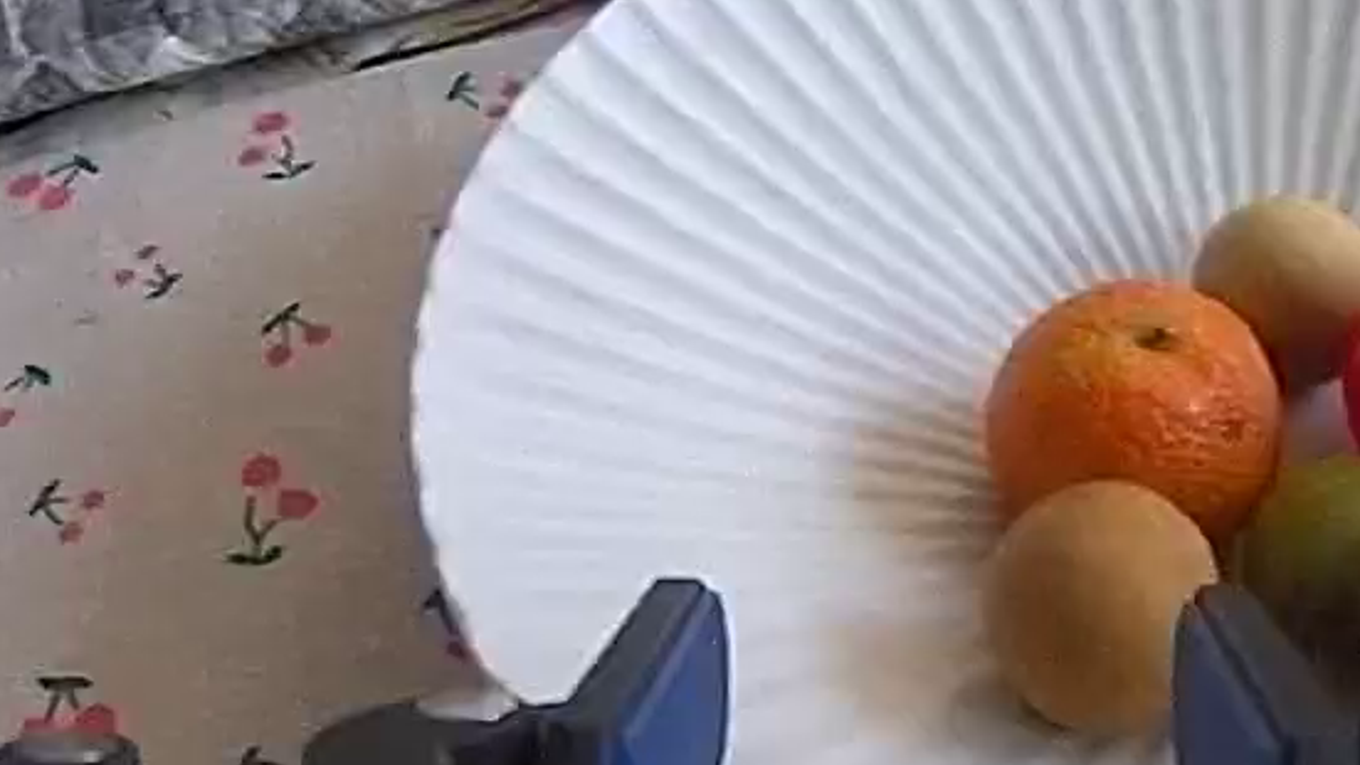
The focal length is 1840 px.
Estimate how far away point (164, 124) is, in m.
0.305
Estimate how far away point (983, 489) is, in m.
0.234
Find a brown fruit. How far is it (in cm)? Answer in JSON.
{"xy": [1099, 605], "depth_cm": 19.3}
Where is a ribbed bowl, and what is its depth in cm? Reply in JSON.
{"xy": [872, 112], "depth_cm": 26.6}
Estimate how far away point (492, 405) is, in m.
0.209
